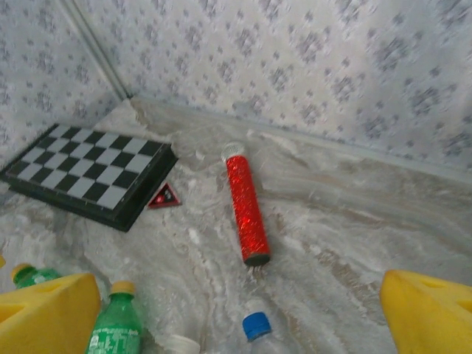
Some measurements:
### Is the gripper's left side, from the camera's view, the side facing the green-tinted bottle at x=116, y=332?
yes

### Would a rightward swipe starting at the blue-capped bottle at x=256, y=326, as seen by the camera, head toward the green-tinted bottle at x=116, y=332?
no

